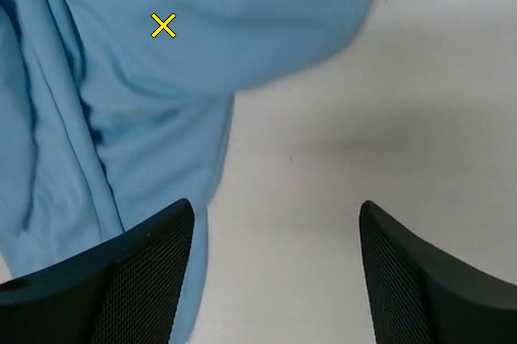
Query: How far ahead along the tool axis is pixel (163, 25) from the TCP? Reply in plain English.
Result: That'd be 0.121 m.
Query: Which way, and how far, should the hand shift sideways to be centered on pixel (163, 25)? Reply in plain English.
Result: I'd say 0.065 m to the left.
